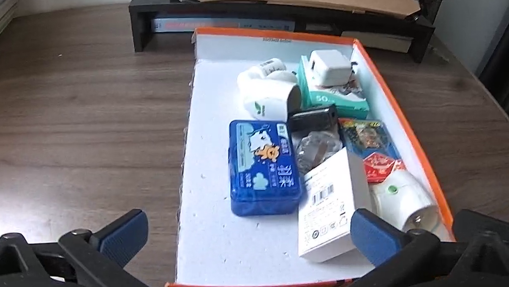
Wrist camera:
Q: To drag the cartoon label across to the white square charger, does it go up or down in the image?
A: up
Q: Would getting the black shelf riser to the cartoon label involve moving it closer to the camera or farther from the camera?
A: closer
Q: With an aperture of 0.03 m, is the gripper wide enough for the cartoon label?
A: no
